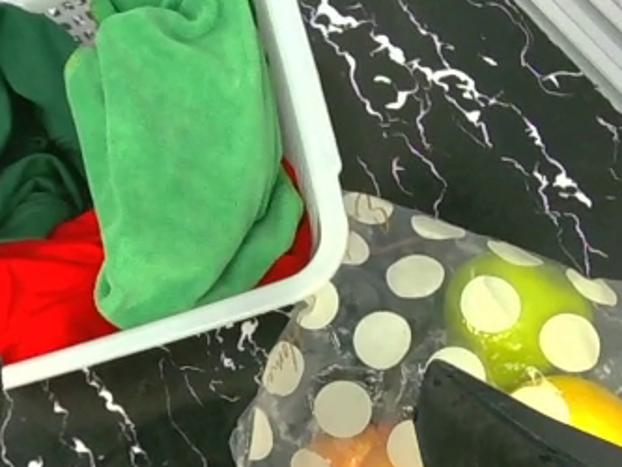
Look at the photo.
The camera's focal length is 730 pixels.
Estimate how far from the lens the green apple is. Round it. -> 38 cm.
